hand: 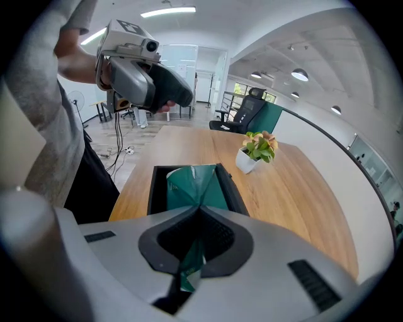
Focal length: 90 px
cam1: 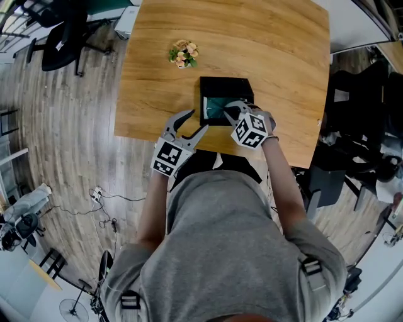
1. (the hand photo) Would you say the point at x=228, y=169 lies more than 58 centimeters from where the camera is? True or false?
false
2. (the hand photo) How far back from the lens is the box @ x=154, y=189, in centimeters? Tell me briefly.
Depth: 13.1 centimeters.
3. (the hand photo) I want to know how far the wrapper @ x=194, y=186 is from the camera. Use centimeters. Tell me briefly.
About 12.8 centimeters from the camera.
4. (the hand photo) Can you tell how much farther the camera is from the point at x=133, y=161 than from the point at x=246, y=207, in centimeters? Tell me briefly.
103.6 centimeters.
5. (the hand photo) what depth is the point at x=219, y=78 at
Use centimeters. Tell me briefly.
283.7 centimeters.
